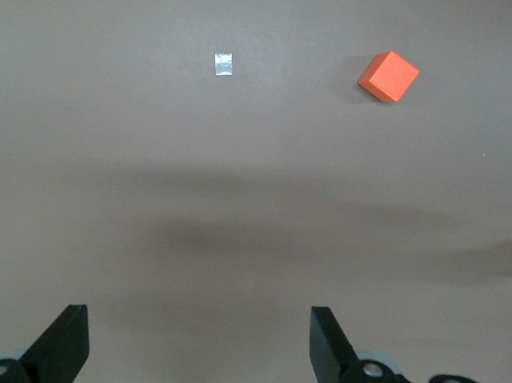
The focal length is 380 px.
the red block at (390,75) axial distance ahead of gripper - 0.350 m
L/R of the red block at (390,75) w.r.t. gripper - right
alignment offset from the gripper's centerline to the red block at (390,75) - 0.231 m right, 0.161 m up
